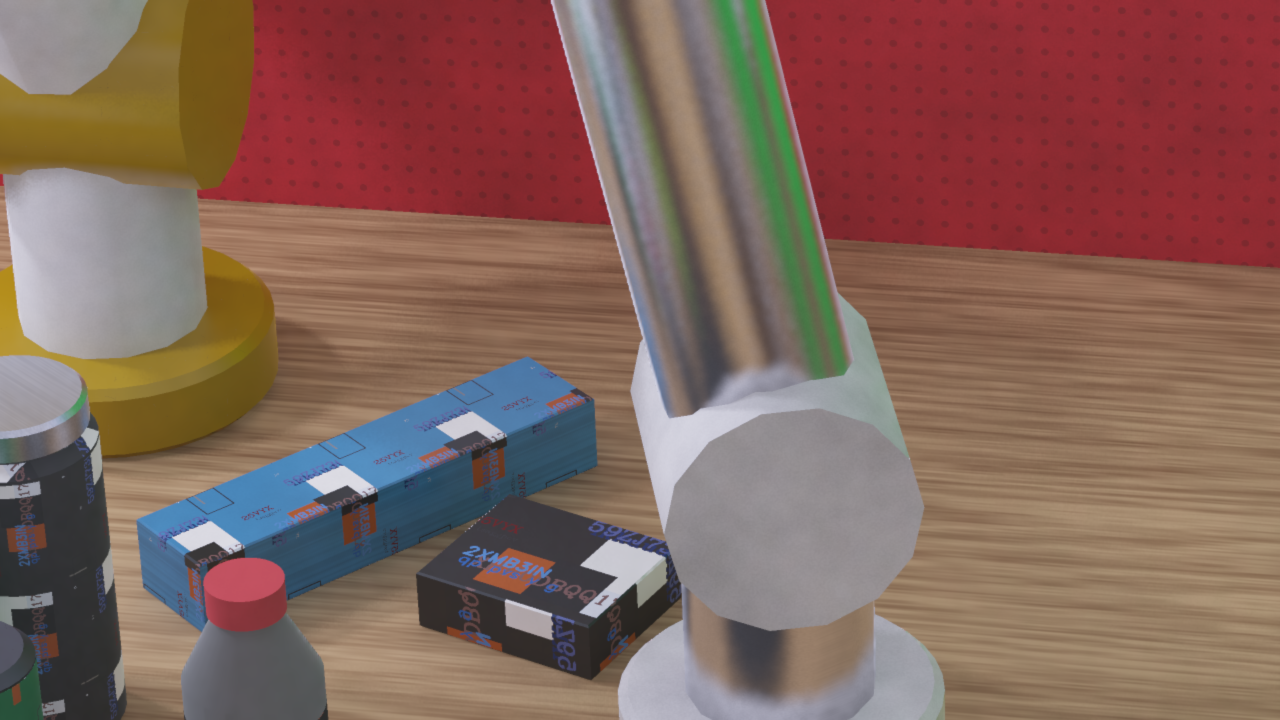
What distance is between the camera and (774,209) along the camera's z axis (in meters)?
1.899

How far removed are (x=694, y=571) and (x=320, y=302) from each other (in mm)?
476

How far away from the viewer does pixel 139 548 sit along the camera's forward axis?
85.37 inches

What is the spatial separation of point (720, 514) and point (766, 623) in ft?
0.173

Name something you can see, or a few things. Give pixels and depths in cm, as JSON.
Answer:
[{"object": "box", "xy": [548, 586], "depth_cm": 212.0}]

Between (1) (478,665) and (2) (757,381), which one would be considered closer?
(2) (757,381)

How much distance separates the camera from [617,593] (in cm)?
211.4

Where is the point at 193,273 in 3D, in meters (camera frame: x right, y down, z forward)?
(-0.195, -0.038, 2.285)

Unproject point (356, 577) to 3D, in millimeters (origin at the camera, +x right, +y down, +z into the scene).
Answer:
(-118, 91, 2181)

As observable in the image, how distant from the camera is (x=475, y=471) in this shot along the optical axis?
2204mm

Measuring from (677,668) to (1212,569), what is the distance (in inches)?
9.87

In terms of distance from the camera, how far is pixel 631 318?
2358 mm

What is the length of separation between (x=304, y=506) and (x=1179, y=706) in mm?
372

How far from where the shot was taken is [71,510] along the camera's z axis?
6.626ft

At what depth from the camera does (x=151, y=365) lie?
226.8 cm

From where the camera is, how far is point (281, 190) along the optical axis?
8.067 ft

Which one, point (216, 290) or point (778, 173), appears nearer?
point (778, 173)

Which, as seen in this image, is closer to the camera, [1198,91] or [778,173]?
[778,173]
